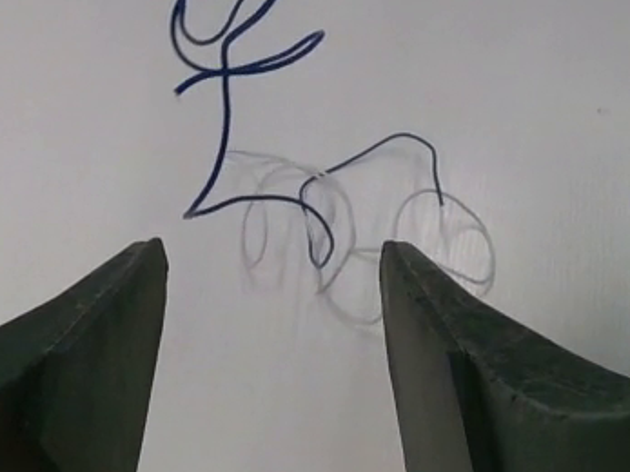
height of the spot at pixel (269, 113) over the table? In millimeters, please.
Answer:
0 mm
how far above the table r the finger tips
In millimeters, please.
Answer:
213 mm
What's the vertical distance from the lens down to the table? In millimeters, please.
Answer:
349 mm
